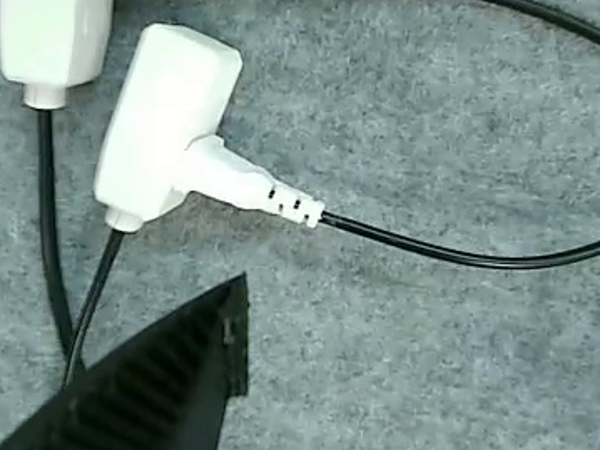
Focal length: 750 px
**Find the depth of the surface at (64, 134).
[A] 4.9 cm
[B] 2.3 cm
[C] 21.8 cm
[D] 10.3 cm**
[C]

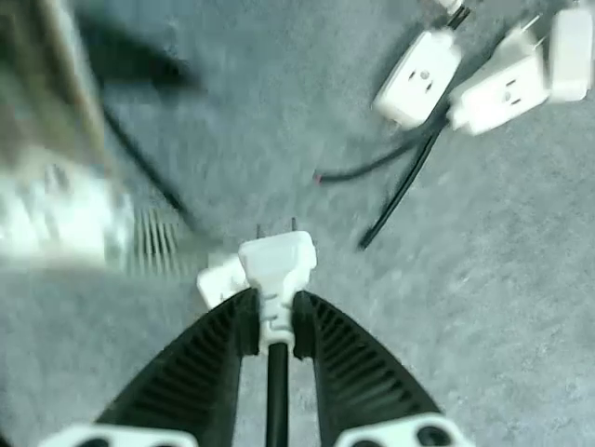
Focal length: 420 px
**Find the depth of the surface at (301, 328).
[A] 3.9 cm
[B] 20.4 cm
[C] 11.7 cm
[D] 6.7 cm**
[C]

